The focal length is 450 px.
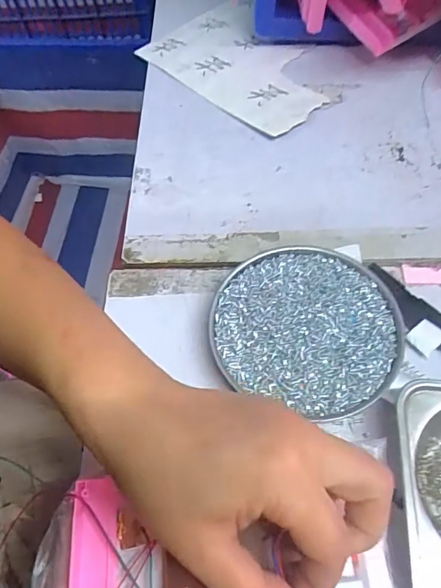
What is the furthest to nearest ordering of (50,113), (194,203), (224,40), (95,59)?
(50,113), (95,59), (224,40), (194,203)

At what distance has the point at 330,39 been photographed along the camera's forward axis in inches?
20.05

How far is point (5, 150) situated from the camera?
3.955 ft

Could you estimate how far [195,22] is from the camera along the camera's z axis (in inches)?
21.80

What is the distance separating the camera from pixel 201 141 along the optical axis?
451 millimetres

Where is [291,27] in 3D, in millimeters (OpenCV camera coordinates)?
(81, -305, 512)

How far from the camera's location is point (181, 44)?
1.785ft

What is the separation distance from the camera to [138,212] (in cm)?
40.3

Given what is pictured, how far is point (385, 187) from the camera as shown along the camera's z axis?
0.408 meters

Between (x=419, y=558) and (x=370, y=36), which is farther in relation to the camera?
(x=370, y=36)

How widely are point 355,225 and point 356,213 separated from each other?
13mm

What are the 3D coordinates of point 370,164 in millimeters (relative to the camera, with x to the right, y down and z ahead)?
(142, -123, 426)

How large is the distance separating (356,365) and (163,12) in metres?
0.633

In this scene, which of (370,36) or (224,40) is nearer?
(370,36)

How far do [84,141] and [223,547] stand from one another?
1189mm

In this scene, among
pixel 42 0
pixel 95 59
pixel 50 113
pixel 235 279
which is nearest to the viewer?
pixel 235 279

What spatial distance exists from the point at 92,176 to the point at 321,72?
3.126 ft

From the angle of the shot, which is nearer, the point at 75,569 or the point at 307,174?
the point at 75,569

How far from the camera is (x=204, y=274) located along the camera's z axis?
376 mm

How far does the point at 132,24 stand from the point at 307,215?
124.8cm

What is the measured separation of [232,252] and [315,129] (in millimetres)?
173

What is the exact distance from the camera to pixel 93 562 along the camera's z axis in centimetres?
23.8

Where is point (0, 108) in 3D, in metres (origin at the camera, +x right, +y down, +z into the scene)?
(-0.557, -0.468, 1.135)
